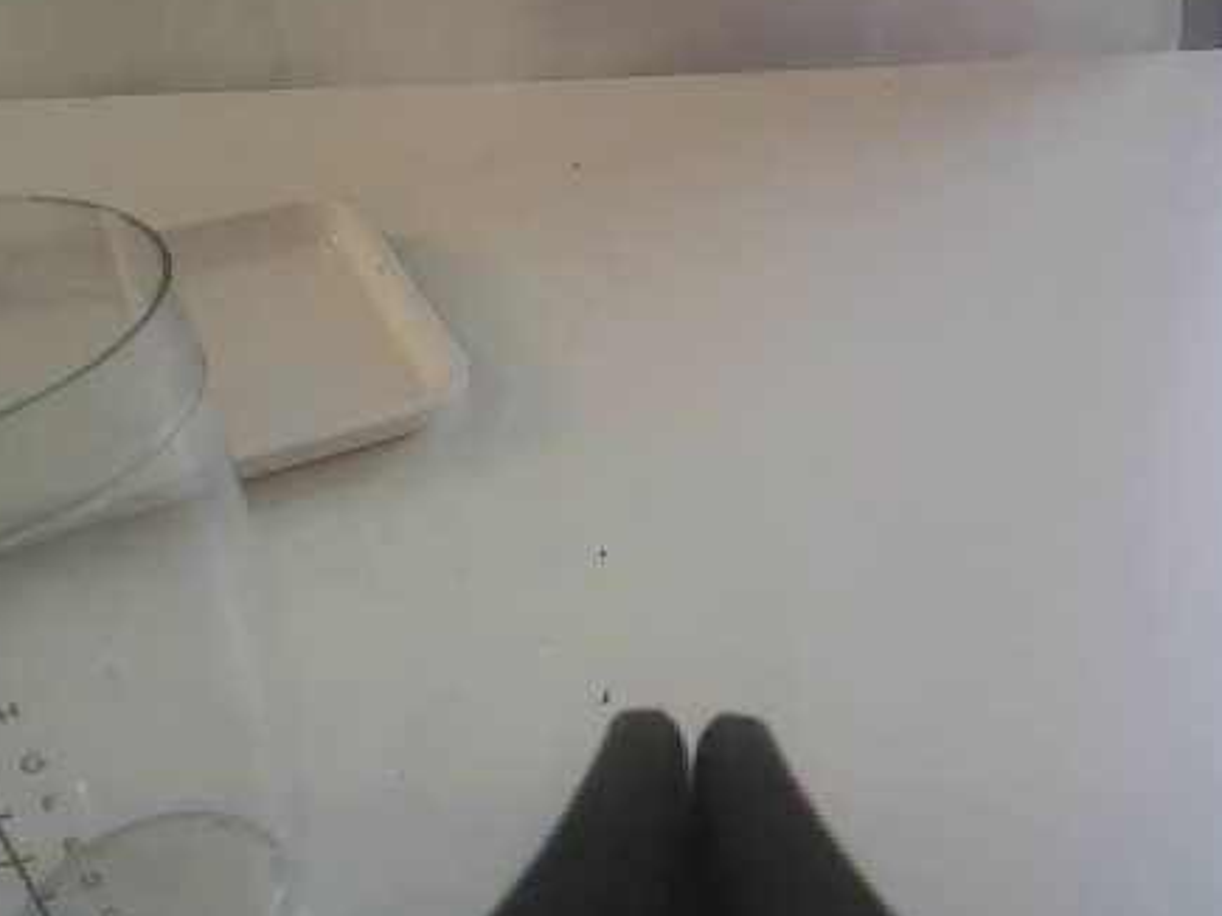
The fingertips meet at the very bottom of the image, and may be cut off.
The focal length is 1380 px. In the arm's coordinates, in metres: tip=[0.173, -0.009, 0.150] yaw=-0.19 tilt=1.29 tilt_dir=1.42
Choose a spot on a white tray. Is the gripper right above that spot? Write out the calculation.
White tray: at (313, 335)
Where the gripper would land: below the picture
Error right in the picture ≈ -0.148 m
Error up in the picture ≈ 0.372 m
Picture right, in the arm's axes = (cos(yaw), sin(yaw)) = (cos(-0.19), sin(-0.19)) = (0.982, -0.189)
Picture up, in the arm's axes = (-sin(yaw), cos(yaw)) = (0.189, 0.982)
Move = error right * picture right + error up * picture up = -0.148 * (0.982, -0.189) + 0.372 * (0.189, 0.982) = (-0.075, 0.393) m
Target = tip + move = (0.173, -0.009) + (-0.075, 0.393) = (0.098, 0.384) m
Distance to move = sqrt((-0.075)^2 + 0.393^2) = 0.400 m
Lined up (within 0.02 m)? 0.400 >= 0.02, so no
